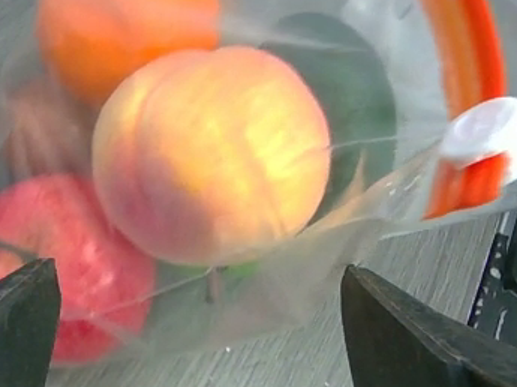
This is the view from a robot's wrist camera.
the red fruit at pixel (48, 216) left-right offset from the gripper axis = Left by 5.7 cm.
fingers to the red fruit at pixel (48, 216) forward along the tool axis = 5.5 cm.
